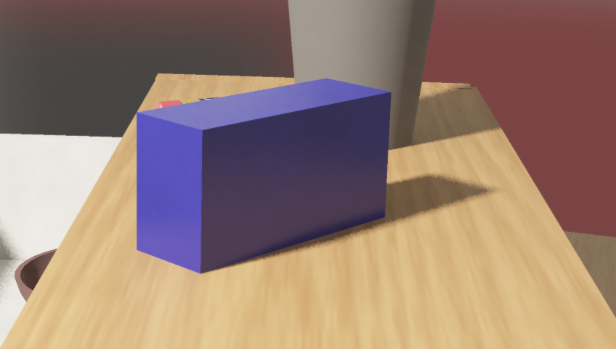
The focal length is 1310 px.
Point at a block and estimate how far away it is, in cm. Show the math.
Location: (259, 171)
Endpoints: (249, 92), (278, 250)
Apparent size = sqrt((278 - 249)^2 + (250 - 92)^2) = 161 px
True size: about 6.2 cm
Distance from the camera = focal length * true size / apparent size = 1310 * 6.2 / 161 = 50.4 cm
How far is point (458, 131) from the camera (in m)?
0.686
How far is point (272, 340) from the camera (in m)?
0.406
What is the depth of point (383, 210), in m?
0.533
